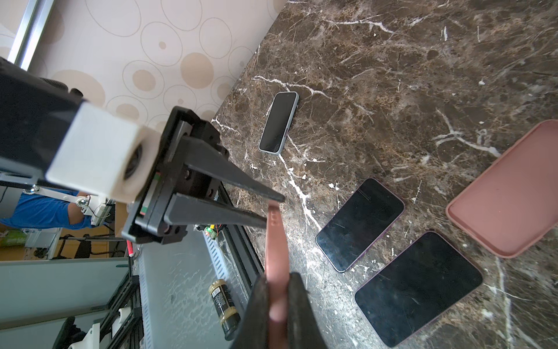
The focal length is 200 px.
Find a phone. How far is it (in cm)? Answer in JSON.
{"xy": [373, 207], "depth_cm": 31.0}
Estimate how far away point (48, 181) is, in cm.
6.9
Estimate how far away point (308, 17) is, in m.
0.529
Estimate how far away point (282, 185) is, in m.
0.440
